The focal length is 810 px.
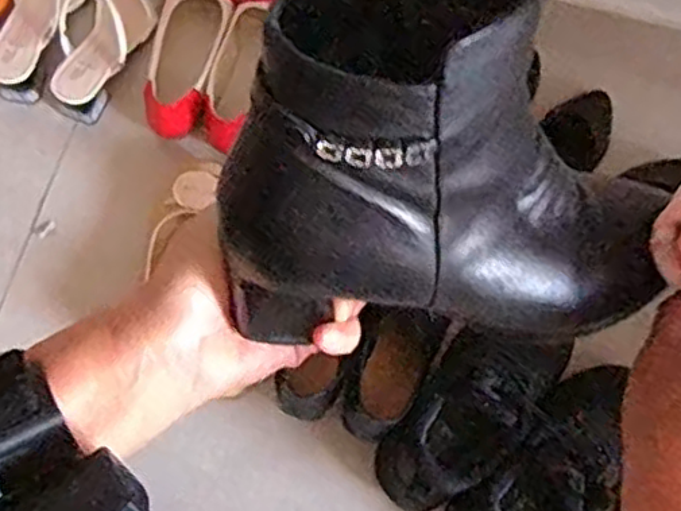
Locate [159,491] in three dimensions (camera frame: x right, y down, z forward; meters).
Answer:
(-0.182, 0.237, 0.807)

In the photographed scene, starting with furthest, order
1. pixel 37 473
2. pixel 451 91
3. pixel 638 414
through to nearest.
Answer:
pixel 638 414 > pixel 37 473 > pixel 451 91

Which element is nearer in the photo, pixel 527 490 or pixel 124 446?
pixel 124 446

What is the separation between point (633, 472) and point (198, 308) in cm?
19.9

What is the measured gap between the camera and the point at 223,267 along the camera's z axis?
0.347 metres

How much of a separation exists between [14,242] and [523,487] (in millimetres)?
598

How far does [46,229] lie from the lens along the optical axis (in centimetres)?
90.1

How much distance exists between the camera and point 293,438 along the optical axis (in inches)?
33.05

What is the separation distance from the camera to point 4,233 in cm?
89.3

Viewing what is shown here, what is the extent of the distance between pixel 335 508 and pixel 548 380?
253 mm

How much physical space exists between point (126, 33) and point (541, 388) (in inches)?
23.71

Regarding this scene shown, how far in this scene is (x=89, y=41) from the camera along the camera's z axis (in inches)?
36.04

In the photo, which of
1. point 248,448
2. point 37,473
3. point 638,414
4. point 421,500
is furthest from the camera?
point 248,448

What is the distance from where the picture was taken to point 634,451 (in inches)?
13.83

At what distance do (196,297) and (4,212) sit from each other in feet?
2.084

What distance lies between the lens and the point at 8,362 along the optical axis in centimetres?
34.8

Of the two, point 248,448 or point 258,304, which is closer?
point 258,304

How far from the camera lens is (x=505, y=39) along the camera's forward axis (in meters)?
0.267

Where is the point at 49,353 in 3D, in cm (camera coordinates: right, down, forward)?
(-12.7, 4.3, 34.8)

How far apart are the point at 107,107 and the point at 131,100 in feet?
0.099

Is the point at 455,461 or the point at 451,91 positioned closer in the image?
the point at 451,91

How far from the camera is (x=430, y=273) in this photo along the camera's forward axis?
12.91 inches

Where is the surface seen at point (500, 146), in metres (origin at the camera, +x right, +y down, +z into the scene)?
(0.061, -0.042, 0.312)
